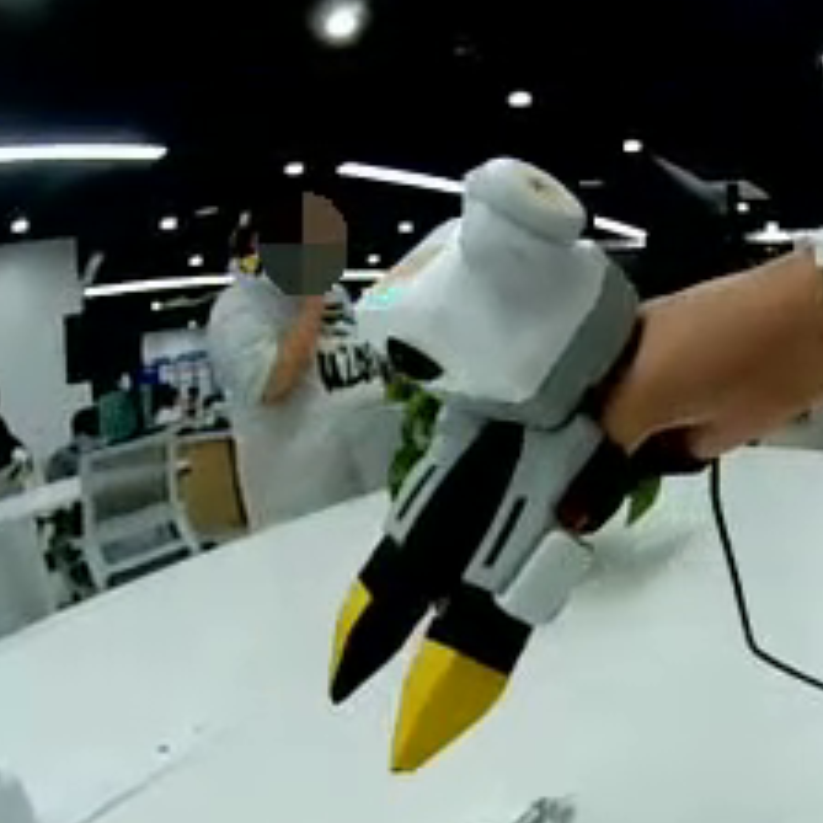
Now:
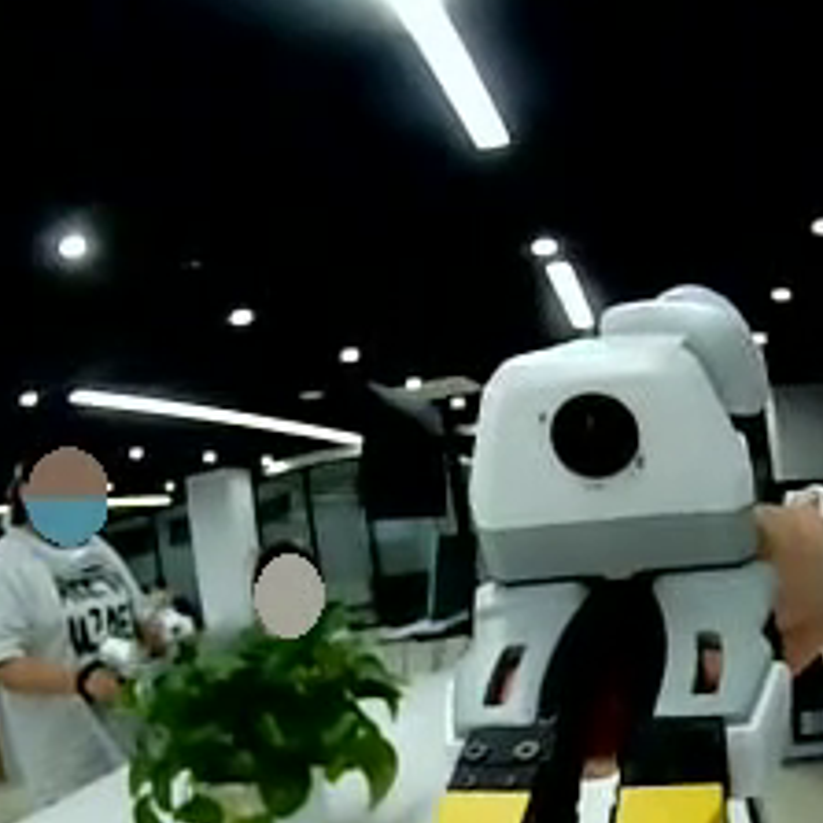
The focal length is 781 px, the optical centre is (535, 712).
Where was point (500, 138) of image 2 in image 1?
out of view
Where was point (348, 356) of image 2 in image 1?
[631, 146]
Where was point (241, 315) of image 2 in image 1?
[519, 97]
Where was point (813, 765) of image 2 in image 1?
out of view
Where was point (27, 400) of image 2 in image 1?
[292, 170]
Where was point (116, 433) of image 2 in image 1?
[384, 203]
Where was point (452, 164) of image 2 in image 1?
out of view
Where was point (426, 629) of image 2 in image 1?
hidden
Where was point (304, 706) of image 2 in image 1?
hidden
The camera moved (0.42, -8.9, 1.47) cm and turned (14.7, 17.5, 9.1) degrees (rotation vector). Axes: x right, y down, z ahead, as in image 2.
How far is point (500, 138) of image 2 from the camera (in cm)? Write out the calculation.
In image 1: out of view, so can't triangulate
Depth by eye ~ 249.0 cm
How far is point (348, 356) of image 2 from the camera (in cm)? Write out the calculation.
In image 1: (631, 146)
Lens distortion: too large to triangulate
Depth by eye ~ 547.5 cm
